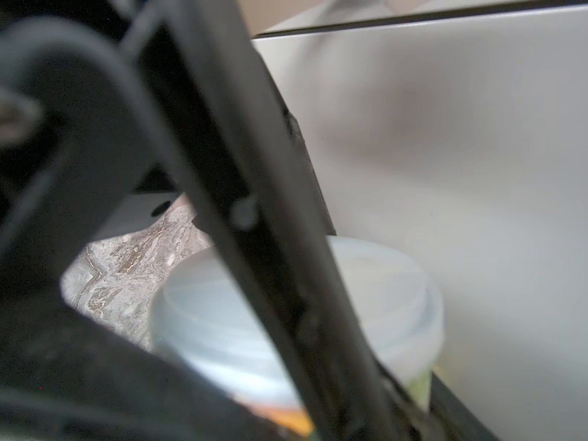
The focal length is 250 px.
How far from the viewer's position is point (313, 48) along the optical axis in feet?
0.64

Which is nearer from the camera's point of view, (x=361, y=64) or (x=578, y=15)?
(x=578, y=15)

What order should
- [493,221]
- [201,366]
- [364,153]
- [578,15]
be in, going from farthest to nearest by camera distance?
[364,153] → [493,221] → [578,15] → [201,366]

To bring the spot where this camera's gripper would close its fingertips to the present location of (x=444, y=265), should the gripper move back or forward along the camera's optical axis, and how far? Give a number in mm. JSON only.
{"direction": "forward", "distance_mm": 88}

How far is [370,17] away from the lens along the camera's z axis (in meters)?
0.15

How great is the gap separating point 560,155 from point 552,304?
81 millimetres

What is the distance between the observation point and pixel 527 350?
0.16 metres

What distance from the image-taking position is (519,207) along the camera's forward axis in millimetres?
135

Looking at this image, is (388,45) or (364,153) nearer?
(388,45)

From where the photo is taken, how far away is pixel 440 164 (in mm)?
157

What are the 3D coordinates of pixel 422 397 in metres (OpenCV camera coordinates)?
(0.043, 0.055, 0.083)

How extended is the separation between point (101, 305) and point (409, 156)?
19.50 inches

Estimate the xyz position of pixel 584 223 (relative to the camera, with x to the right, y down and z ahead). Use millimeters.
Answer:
(140, 1, 119)

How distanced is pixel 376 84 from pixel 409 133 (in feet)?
0.13

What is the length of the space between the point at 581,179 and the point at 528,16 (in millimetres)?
73

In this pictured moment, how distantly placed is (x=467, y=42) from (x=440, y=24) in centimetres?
1.7

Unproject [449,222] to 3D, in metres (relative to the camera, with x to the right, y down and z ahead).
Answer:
(0.105, 0.001, 0.167)

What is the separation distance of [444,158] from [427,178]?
0.055 ft

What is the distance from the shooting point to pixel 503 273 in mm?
154

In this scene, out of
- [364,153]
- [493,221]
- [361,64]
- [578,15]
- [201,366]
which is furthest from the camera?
[364,153]

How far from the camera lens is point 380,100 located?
0.17 m

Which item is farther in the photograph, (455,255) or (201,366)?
(455,255)

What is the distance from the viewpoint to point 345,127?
0.661ft

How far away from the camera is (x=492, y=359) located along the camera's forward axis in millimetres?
183

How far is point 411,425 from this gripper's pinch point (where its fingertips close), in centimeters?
4.6

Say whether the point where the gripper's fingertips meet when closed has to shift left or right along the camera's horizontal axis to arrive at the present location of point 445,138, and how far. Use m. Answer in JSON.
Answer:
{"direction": "right", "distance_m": 0.093}

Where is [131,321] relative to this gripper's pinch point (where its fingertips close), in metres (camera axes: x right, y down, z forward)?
(-0.248, 0.097, 0.285)
